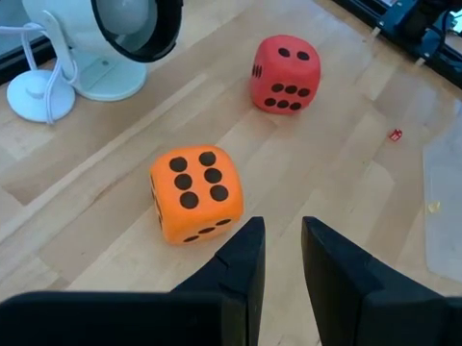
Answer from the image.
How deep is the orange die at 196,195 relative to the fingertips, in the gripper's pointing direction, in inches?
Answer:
7.4 in more.
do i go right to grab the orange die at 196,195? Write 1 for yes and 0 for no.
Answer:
0
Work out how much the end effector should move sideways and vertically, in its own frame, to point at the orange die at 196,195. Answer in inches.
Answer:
It's 2.5 in to the left and 2.6 in down.
